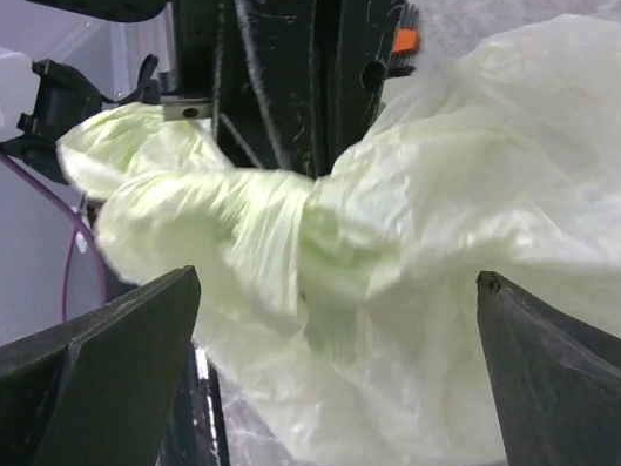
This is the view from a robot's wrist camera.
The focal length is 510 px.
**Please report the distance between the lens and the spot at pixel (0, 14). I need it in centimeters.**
68.7 centimeters

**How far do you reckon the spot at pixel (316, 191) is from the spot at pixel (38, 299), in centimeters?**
56.8 centimeters

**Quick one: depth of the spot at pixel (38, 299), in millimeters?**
606 millimeters

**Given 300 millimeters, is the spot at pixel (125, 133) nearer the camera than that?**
Yes

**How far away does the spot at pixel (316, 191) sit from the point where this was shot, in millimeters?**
138 millimeters

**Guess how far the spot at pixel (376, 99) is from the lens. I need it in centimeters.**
15.2 centimeters

